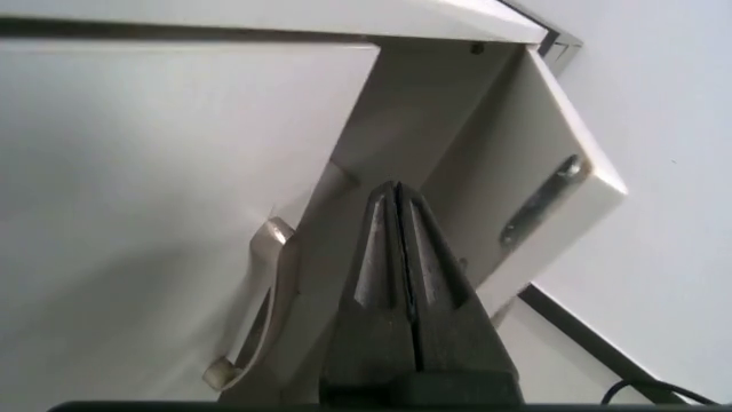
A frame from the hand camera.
> I want to know how far the spot at pixel 723,159 is from the camera. (in centimetres) Use a full sentence.
Seen from the camera, the spot at pixel 723,159 lies at a depth of 67.6 cm.
